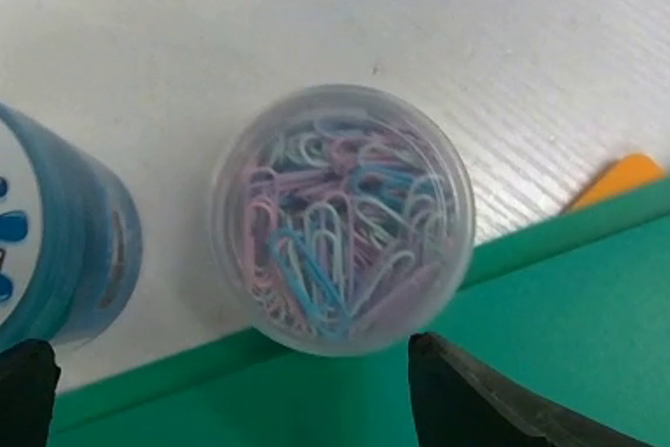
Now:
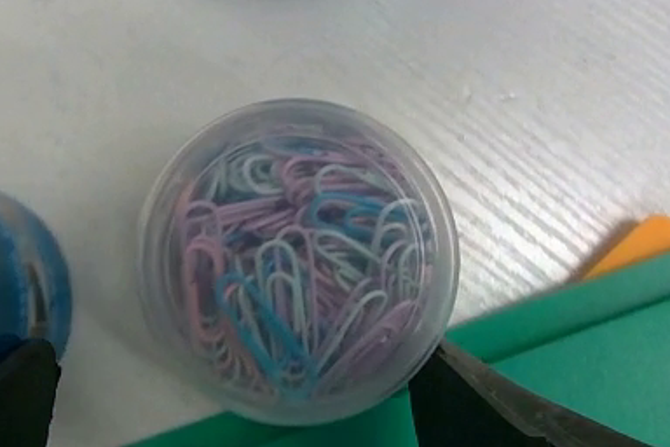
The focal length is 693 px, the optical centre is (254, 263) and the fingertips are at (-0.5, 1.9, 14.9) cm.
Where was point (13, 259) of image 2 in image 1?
[105, 205]
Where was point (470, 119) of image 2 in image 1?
[473, 73]
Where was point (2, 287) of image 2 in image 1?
[98, 226]
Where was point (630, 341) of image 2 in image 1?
[611, 259]
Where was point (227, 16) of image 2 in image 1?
out of view
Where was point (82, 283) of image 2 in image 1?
[154, 234]
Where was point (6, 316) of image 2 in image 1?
[98, 250]
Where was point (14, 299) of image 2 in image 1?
[105, 238]
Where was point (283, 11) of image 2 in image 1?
out of view
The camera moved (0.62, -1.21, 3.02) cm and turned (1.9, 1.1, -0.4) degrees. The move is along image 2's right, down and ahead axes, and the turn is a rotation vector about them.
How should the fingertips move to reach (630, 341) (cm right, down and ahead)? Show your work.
Same point in image 1: (611, 259)
Lens distortion: small
With the camera's turn undone = (611, 259) rotated by (-1.9, -1.1, 0.4) degrees = (594, 284)
Parallax in y = 284 − 341 = -57 px
Pixels from centre = 284 − 263 = 21 px
Depth = (focal length × move down − pixels from centre × move ahead) ÷ parallax = (693 × (-1.21) − 21 × 3.02) ÷ (-57) = (-838.53 − 63.42) ÷ (-57) = -901.95 ÷ (-57) = 15.8 cm
Right of the camera = (x − centre x) × depth ÷ focal length = (630 − 254) × 15.8 ÷ 693 = 8.6 cm
Down from the camera = (y − centre y) × depth ÷ focal length = (341 − 263) × 15.8 ÷ 693 = 1.8 cm
From the fingertips = (right, down, depth) − fingertips = (8.6, 1.8, 15.8) − (-0.5, 1.9, 14.9) = (9.1, -0.1, 0.9) cm
Between the fingers? no
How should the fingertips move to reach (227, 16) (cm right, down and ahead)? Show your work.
Same point in image 1: out of view, so can't triangulate
Depth by eye ≈ 17.7 cm
Right of the camera = (x − centre x) × depth ÷ focal length = (227 − 254) × 17.7 ÷ 693 = -0.7 cm
Down from the camera = (y − centre y) × depth ÷ focal length = (16 − 263) × 17.7 ÷ 693 = -6.3 cm
From the fingertips = (right, down, depth) − fingertips = (-0.7, -6.3, 17.7) − (-0.5, 1.9, 14.9) = (-0.2, -8.2, 2.8) cm
Between the fingers? no
